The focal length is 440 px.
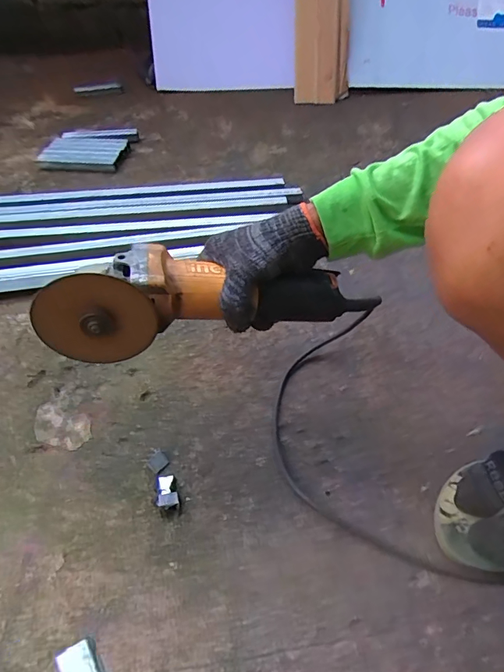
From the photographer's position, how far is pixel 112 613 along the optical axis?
15.56 inches

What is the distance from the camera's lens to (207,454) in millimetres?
491

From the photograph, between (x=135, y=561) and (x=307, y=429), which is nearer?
(x=135, y=561)

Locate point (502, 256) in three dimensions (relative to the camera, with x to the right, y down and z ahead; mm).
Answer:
(112, -36, 195)

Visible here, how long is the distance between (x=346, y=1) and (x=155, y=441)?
1075mm

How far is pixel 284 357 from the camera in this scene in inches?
22.62

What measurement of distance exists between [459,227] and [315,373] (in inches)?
14.42

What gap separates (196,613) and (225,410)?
0.212 metres

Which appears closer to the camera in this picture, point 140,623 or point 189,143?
point 140,623

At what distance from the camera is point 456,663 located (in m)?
0.371

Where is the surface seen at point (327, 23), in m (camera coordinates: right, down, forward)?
(0.172, -0.713, 0.993)

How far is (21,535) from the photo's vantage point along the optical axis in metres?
0.438

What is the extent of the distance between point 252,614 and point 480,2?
139.4 centimetres

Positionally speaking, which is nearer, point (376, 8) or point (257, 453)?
point (257, 453)

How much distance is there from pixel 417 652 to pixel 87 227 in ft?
2.344

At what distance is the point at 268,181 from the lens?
0.822 m

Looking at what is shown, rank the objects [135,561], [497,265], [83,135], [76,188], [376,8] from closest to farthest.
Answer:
[497,265] < [135,561] < [76,188] < [83,135] < [376,8]

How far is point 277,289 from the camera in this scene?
433mm

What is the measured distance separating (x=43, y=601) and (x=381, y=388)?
423 mm

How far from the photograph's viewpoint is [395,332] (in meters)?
0.599

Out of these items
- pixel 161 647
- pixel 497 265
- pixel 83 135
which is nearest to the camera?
pixel 497 265

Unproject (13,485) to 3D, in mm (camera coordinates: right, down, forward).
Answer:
(-258, 162, 471)

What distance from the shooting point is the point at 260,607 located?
0.399m
